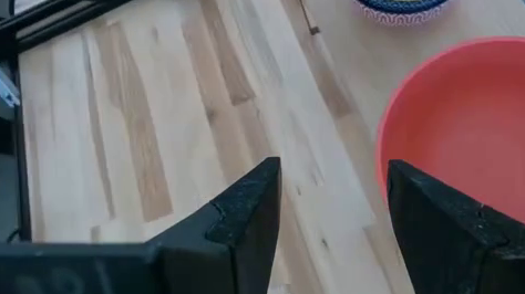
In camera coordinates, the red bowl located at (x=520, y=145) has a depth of 24.9 cm.
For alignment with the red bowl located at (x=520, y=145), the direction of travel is right.
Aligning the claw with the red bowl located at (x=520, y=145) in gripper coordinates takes 14.2 cm to the right and 5.3 cm down.
